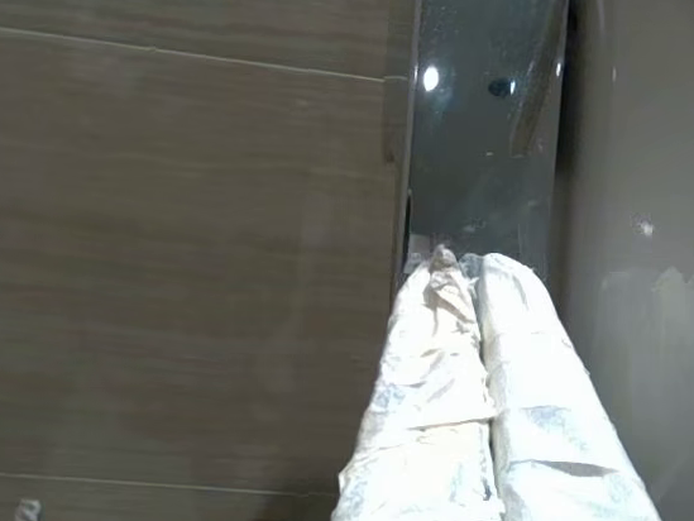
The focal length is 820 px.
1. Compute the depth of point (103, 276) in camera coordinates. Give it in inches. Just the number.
16.9
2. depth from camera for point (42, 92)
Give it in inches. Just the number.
14.0
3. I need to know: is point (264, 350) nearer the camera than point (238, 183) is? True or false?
false
